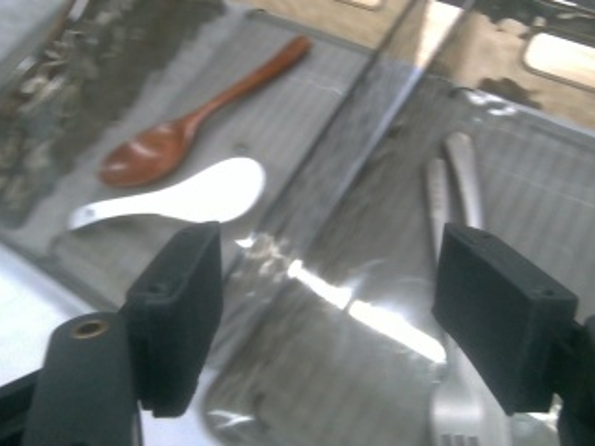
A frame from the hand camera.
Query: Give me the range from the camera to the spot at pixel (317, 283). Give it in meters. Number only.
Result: 0.236
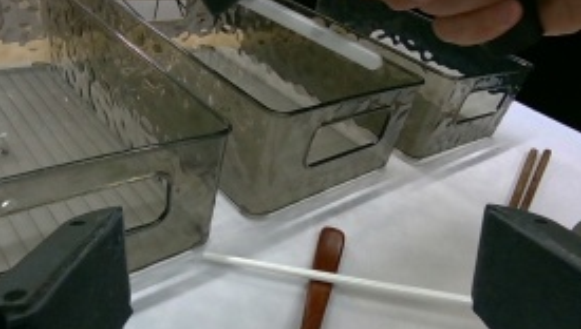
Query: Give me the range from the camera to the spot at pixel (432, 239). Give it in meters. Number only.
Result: 0.315
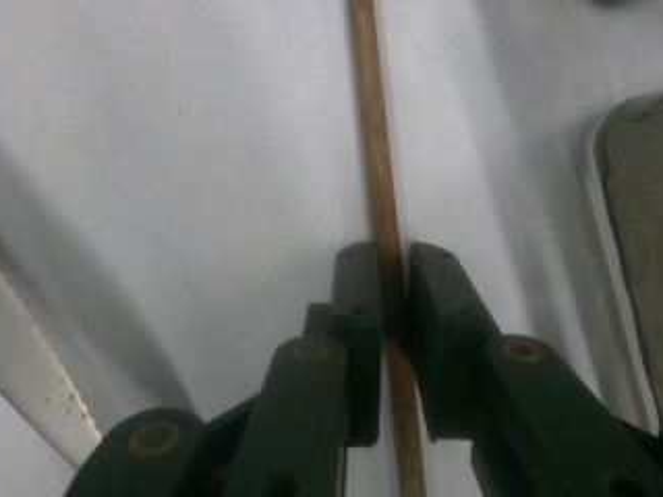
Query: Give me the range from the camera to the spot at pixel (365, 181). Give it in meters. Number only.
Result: 0.106
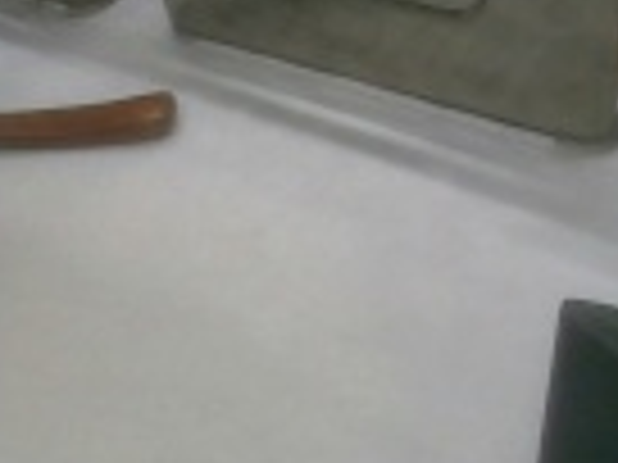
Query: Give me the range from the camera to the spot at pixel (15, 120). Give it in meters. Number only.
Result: 0.294
